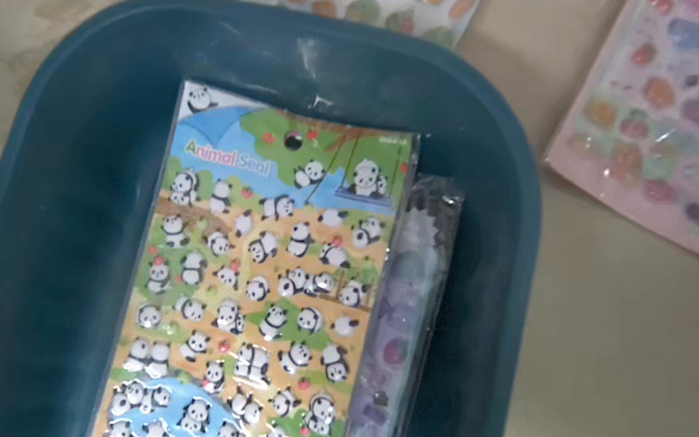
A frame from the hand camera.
Can you estimate how far point (x=221, y=431) is from point (x=154, y=256)?
Options: 4 inches | 2 inches | 3 inches
Answer: 3 inches
Guess how far point (x=233, y=272) is from the lens.
Options: 7 inches | 20 inches | 32 inches | 12 inches
Answer: 7 inches
closer to camera: point (x=361, y=208) or point (x=520, y=189)?
Options: point (x=361, y=208) | point (x=520, y=189)
Answer: point (x=520, y=189)
Estimate the distance between the camera and point (x=221, y=431).
Options: 3 inches | 2 inches | 7 inches
Answer: 7 inches
Which is further off, point (x=24, y=76) or point (x=8, y=250)?
Options: point (x=8, y=250) | point (x=24, y=76)
Answer: point (x=24, y=76)
